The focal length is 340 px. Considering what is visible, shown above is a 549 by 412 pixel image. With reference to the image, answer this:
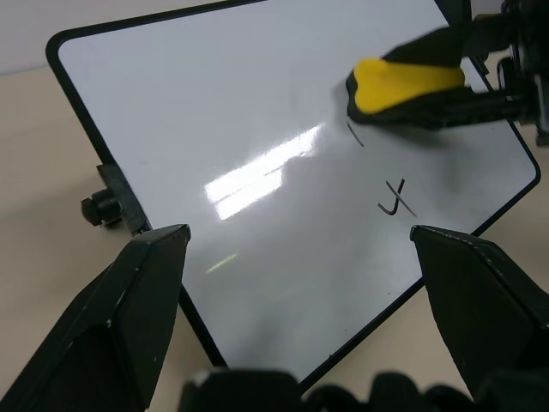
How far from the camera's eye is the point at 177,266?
97 mm

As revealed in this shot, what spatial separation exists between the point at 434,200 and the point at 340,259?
0.079 metres

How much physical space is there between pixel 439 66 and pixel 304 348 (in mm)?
173

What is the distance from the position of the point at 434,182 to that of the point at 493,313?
0.521ft

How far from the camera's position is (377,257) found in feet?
0.599

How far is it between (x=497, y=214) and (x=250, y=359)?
0.186m

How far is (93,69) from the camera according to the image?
15.5 cm

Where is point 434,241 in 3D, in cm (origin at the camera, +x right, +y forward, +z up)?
(4.5, 9.5, -1.0)

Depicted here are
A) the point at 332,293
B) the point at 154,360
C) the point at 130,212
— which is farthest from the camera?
the point at 332,293

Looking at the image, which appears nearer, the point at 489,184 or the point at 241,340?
the point at 241,340

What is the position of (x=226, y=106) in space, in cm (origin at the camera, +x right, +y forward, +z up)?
(-2.5, 17.4, 5.2)

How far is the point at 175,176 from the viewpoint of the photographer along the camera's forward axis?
0.156 m

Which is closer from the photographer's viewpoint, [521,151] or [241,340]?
[241,340]

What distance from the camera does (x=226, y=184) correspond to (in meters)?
0.163

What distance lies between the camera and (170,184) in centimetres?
15.4

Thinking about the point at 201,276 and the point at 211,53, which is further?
the point at 211,53

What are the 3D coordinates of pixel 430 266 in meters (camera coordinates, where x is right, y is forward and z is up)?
(0.045, 0.097, -0.017)

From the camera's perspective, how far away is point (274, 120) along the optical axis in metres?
0.183

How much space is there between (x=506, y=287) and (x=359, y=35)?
20.5cm

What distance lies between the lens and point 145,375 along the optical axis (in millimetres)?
70

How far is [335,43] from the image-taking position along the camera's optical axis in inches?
8.42

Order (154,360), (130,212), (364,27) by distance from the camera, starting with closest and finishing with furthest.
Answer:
(154,360) < (130,212) < (364,27)

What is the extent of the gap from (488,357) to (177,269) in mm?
79
